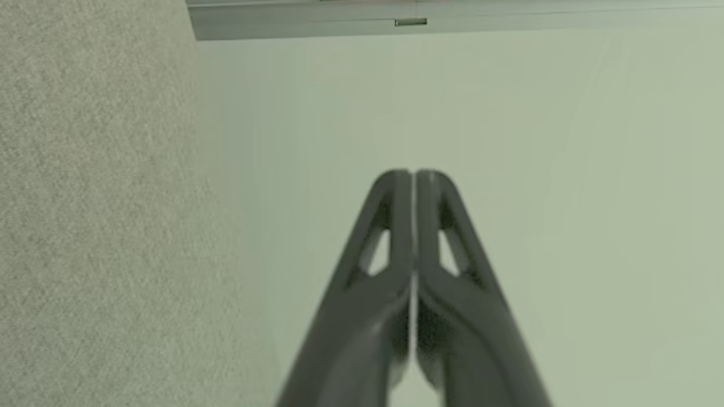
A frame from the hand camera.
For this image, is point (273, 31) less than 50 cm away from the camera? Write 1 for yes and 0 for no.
0

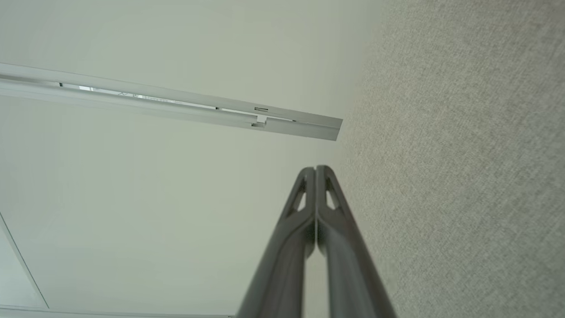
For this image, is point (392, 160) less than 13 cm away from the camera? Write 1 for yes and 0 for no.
0

